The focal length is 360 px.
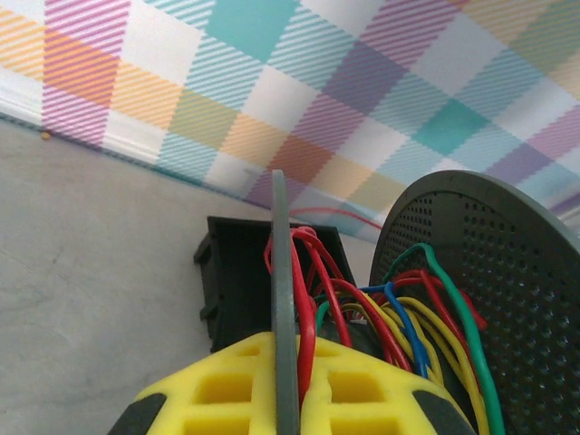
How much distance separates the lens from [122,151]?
596mm

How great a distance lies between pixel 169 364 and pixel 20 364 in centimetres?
15.8

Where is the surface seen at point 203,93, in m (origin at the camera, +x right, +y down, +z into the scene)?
(-0.118, -0.181, 0.514)

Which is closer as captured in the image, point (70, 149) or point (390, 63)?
point (390, 63)

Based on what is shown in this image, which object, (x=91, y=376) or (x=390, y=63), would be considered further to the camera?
(x=390, y=63)

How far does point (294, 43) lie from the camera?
456 millimetres

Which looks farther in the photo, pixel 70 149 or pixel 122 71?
pixel 70 149

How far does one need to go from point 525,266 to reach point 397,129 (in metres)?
0.505

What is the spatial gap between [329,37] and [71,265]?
0.444m

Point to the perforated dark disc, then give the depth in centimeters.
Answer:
(507, 299), 10.3 centimeters

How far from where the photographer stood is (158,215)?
56.4 cm

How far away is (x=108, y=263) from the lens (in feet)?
1.589

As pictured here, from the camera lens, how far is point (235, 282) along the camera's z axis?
56.6 centimetres

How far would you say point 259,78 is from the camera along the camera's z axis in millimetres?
495

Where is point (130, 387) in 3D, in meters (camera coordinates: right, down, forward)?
(-0.184, 0.201, 0.419)

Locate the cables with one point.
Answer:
(362,313)

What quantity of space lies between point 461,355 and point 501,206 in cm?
4.9

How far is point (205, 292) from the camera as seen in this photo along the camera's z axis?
20.47 inches

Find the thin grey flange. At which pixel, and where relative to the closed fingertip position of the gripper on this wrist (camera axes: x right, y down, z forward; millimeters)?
[281,272], offset (-1, -25, -23)

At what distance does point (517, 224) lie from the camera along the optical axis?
100 mm
